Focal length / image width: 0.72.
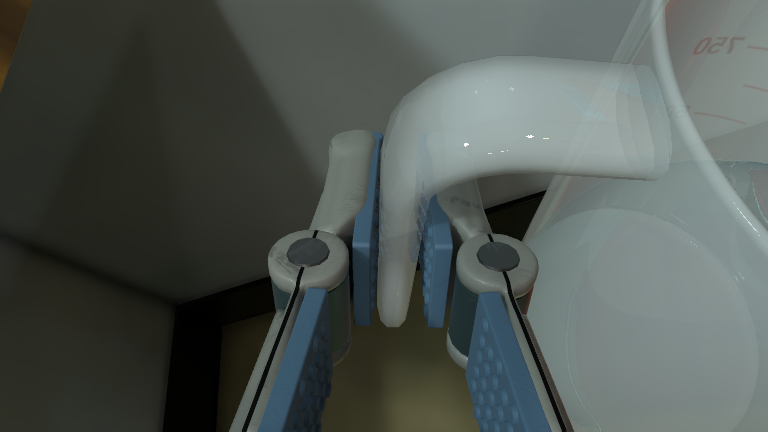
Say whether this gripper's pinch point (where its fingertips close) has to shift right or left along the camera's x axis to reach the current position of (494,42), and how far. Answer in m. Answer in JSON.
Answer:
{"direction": "right", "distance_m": 0.087}

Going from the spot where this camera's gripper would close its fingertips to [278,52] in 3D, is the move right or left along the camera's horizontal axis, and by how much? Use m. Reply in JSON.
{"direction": "left", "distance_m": 0.088}

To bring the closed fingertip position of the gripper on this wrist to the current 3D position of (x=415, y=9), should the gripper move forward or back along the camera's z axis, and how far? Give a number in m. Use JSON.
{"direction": "forward", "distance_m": 0.285}

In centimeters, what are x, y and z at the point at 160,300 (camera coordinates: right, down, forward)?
(-33.5, 12.7, 83.3)

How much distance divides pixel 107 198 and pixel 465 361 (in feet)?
1.907

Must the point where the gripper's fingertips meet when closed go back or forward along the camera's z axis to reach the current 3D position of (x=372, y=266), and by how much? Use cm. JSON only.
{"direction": "back", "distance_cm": 2.5}

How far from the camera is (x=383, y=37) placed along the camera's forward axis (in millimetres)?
442

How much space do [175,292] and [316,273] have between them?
2.578ft

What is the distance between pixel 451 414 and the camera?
69.8cm

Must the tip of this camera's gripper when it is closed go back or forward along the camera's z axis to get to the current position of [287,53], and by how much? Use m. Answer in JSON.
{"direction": "forward", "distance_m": 0.311}

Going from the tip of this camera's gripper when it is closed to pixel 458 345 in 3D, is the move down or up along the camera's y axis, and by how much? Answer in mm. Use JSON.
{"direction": "down", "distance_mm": 29}

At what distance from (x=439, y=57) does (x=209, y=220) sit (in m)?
0.344

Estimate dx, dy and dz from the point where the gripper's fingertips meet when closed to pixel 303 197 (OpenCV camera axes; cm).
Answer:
(-9.5, -1.8, 49.4)

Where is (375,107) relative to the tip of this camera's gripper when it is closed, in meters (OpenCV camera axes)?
(-0.012, -0.097, 0.376)

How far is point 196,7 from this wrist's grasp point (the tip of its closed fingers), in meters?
0.336

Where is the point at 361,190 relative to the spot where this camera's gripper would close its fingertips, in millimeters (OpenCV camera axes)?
(-9, -2, -18)

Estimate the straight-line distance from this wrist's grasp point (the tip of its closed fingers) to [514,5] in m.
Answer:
0.345

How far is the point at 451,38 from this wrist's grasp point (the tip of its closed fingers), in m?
0.347

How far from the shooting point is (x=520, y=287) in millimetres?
98

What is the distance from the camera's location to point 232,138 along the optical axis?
1.744ft
